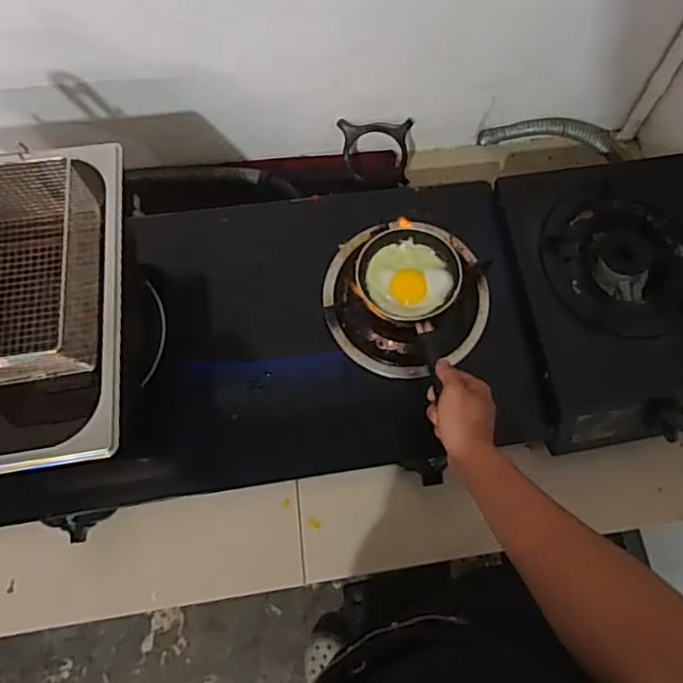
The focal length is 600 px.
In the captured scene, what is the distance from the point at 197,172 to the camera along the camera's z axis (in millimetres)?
911

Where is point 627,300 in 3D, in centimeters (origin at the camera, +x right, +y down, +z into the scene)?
(38.1, -5.4, 76.4)

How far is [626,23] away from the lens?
0.725 meters

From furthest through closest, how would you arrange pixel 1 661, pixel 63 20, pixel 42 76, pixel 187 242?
1. pixel 1 661
2. pixel 187 242
3. pixel 42 76
4. pixel 63 20

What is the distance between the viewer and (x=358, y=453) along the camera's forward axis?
1038mm

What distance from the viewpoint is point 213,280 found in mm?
982

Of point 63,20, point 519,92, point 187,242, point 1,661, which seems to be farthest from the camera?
point 1,661

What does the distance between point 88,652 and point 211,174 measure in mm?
1020

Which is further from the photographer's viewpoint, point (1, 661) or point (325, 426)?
point (1, 661)

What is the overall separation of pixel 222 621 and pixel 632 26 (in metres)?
1.318

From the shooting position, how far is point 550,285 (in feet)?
2.458

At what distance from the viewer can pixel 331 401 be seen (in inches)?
40.74

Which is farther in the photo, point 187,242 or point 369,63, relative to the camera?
point 187,242

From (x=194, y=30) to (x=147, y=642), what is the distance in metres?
1.172

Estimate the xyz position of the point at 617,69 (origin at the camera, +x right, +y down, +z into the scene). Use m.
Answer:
(0.399, -0.392, 0.797)

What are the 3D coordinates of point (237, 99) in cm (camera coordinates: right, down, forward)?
(-14.1, -33.1, 80.8)

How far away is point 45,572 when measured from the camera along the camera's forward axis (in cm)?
81.1

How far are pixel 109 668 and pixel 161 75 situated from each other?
115.8 centimetres

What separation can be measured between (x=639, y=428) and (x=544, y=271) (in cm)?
23.0

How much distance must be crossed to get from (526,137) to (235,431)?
648 mm

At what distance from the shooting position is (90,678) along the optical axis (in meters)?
1.331

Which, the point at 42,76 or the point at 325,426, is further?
the point at 325,426

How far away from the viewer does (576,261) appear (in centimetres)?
77.5
